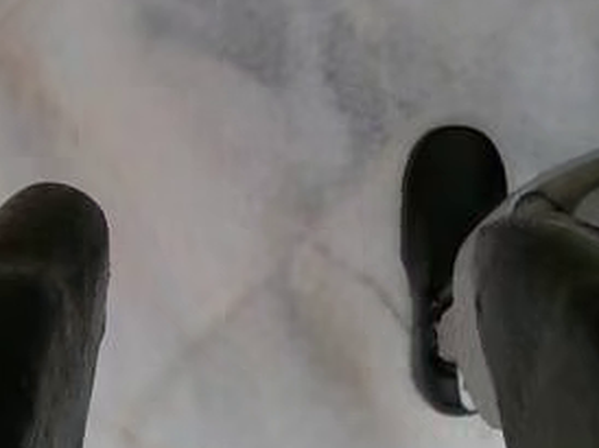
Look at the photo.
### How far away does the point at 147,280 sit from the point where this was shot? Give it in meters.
~0.641m

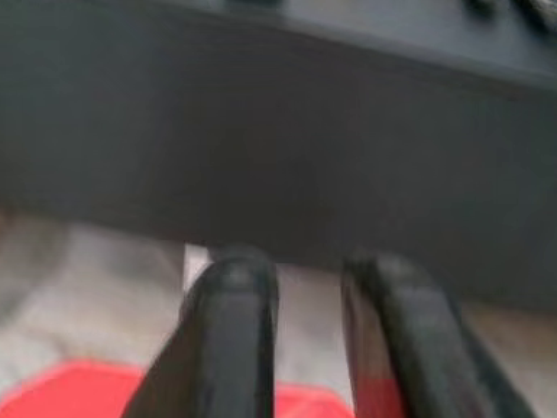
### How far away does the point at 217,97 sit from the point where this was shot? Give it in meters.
~0.640m

